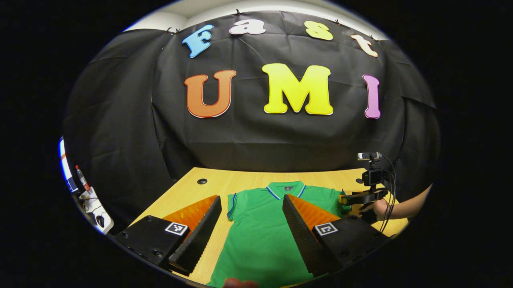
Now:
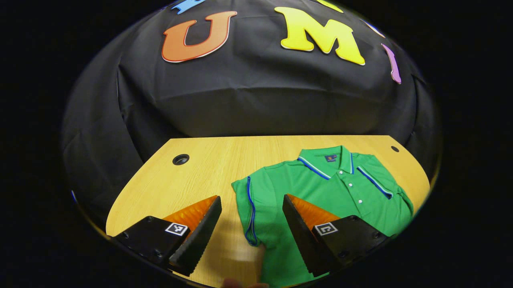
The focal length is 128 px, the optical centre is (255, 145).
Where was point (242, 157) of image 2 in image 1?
[236, 184]
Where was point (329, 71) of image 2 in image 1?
[297, 129]
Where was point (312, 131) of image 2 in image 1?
[286, 169]
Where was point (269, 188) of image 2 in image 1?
[244, 199]
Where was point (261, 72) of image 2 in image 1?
[251, 133]
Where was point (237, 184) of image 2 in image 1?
[229, 196]
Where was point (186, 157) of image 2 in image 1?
[205, 180]
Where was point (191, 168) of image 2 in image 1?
[207, 188]
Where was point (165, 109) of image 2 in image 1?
[192, 148]
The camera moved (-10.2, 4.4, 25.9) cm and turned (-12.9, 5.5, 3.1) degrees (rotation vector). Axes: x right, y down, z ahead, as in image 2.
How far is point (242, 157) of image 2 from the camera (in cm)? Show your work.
Match in image 1: (236, 184)
Lens distortion: too large to triangulate
Depth by eye ≈ 32.2 cm
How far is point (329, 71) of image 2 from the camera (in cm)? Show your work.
Match in image 1: (297, 129)
Lens distortion: too large to triangulate
Depth by eye ≈ 29.4 cm
